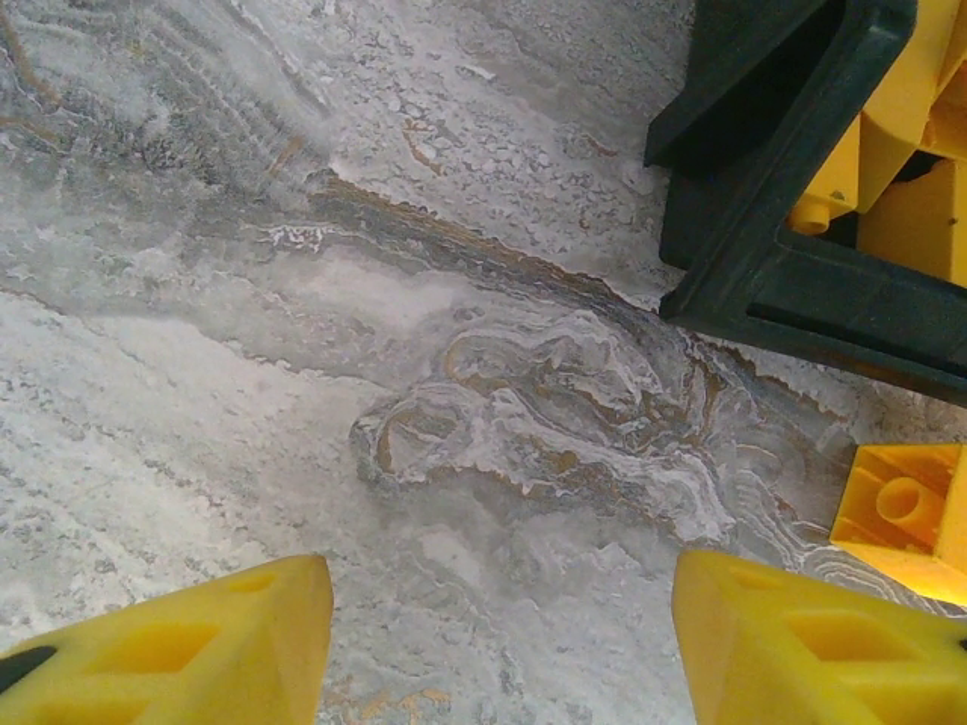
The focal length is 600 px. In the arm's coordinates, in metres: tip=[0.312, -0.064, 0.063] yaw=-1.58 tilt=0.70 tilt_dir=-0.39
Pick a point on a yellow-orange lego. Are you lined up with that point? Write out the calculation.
Yellow-orange lego: pixel (901, 520)
Going straight down, the gripper lands at: (436, 550)
Gap right in the picture ≈ 0.120 m
Gap up in the picture ≈ 0.005 m
Picture right, in the arm's axes = (cos(yaw), sin(yaw)) = (cos(-1.58), sin(-1.58)) = (-0.009, -1.000)
Picture up, in the arm's axes = (-sin(yaw), cos(yaw)) = (1.000, -0.009)
Move = gap right × picture right + gap up × picture up = 0.120 × (-0.009, -1.000) + 0.005 × (1.000, -0.009) = (0.004, -0.120) m
Goal = tip + move = (0.312, -0.064) + (0.004, -0.120) = (0.316, -0.184) m
Length of the move = √(0.004² + (-0.120)²) = 0.120 m
Lined up (within 0.02 m)? 0.120 ≥ 0.02, so no
